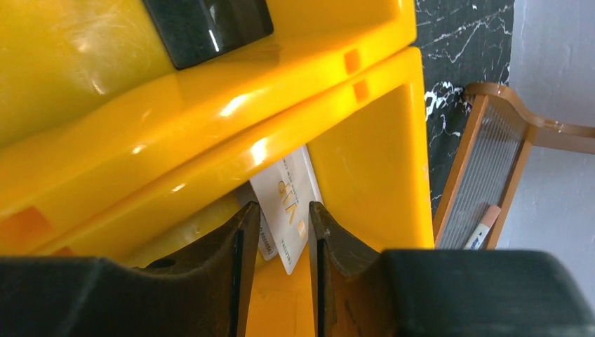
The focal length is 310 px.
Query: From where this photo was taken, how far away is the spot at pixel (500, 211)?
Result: 0.361 m.
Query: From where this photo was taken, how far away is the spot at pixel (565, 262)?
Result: 0.444 m.
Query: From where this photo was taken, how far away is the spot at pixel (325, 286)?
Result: 0.074 m.
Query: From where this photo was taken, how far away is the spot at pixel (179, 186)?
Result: 0.069 m.
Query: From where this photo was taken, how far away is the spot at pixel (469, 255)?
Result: 0.034 m.
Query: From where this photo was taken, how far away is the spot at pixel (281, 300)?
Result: 0.164 m.
